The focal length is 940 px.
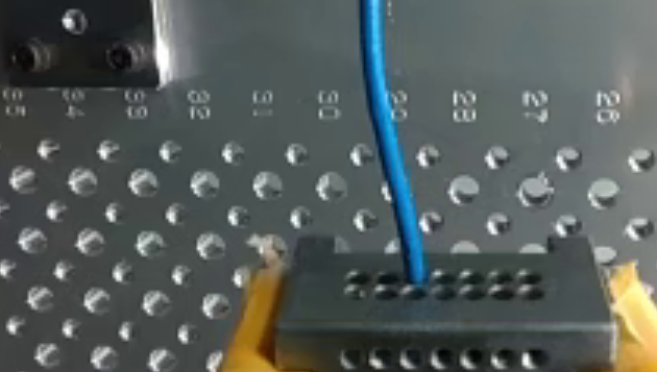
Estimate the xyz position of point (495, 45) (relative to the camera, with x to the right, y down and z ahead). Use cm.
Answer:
(4.6, -3.9, 25.7)

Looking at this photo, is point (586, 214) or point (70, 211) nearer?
point (586, 214)

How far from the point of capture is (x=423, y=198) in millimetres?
275

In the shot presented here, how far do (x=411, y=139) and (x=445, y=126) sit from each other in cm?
1.1

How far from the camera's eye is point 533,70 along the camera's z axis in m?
0.26

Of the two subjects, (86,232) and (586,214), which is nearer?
(586,214)

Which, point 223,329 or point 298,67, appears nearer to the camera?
point 298,67

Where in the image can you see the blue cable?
(373,20)

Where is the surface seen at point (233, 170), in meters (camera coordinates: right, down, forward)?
(-0.029, -0.005, 0.289)

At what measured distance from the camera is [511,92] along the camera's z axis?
0.26 metres

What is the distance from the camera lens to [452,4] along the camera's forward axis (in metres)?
0.26

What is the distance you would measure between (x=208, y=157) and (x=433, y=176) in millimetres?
69

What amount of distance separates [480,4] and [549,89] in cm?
3.0

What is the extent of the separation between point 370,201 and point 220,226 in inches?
1.92

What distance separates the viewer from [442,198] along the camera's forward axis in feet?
0.90

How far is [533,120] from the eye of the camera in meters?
0.26

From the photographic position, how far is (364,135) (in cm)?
27.5

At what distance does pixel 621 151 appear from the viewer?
0.838ft

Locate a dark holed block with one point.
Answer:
(448, 301)
